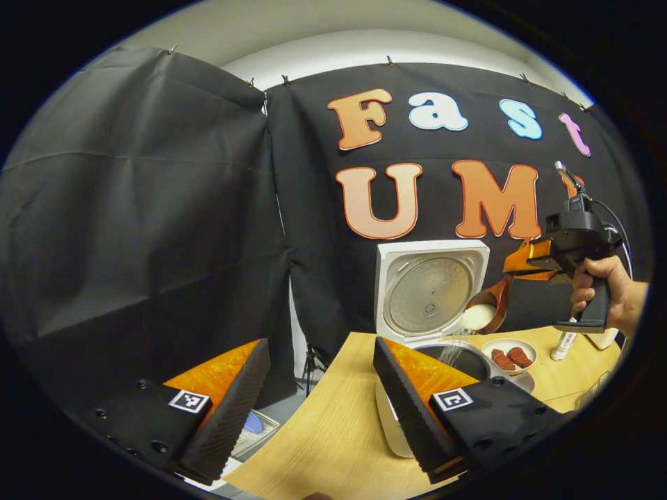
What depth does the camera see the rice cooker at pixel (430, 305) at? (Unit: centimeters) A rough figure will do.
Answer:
44 cm.
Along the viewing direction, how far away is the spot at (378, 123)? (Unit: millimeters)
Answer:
766 mm.
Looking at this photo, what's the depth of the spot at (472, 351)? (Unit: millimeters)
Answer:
383 mm.
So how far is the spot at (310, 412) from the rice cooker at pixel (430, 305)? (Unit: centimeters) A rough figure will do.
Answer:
41 cm.
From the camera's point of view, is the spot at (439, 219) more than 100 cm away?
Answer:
No.
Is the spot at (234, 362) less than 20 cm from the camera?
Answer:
Yes.
